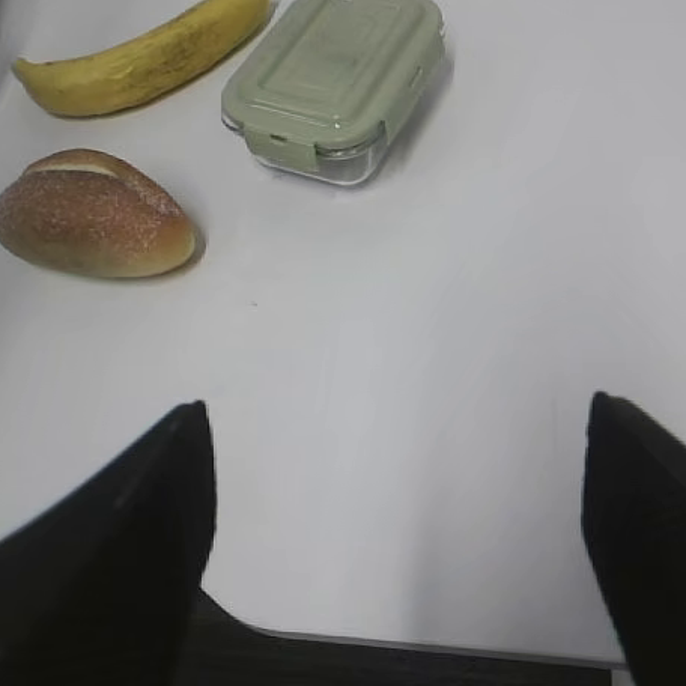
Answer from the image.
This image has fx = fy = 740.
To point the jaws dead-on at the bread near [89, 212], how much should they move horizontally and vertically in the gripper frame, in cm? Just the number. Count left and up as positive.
[15.5, -4.6]
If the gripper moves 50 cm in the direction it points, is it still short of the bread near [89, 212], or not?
no
